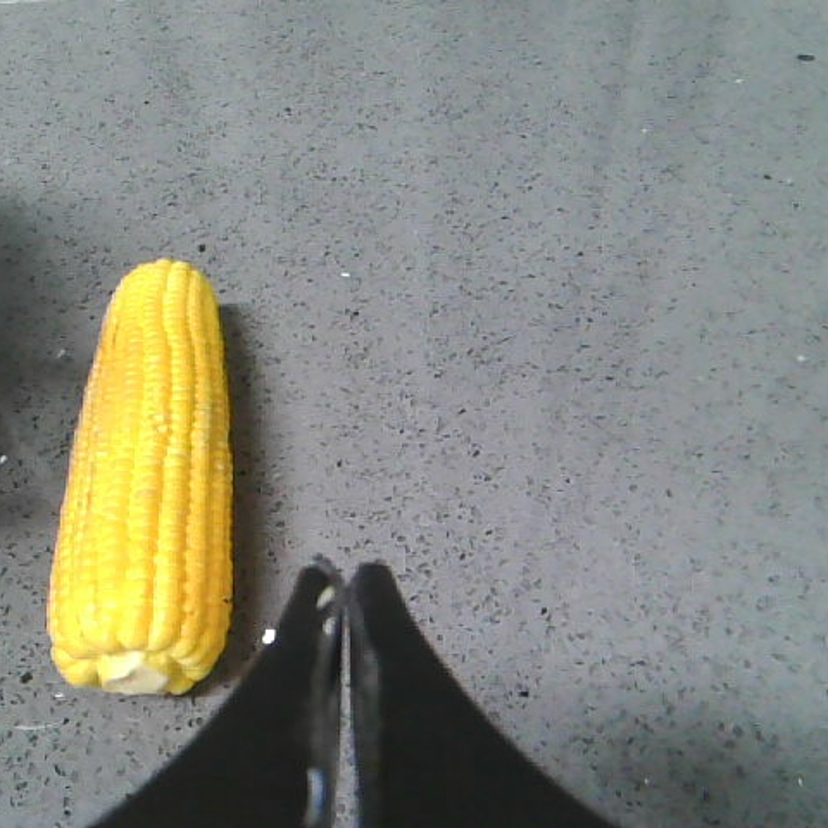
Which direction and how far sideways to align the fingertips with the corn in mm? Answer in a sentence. The off-center distance of the corn from the gripper centerline is 56 millimetres left.
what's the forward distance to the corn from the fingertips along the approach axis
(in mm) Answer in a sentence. For the fingertips to be even with the corn, the arm must advance 127 millimetres.
